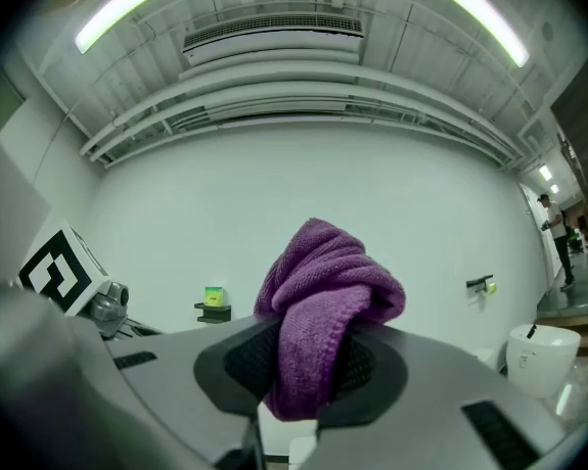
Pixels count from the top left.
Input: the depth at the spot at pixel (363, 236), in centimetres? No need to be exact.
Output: 88
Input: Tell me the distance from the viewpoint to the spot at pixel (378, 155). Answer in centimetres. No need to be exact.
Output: 108
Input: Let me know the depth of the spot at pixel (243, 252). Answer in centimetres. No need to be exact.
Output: 88
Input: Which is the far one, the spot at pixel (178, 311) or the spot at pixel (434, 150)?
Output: spot at pixel (434, 150)
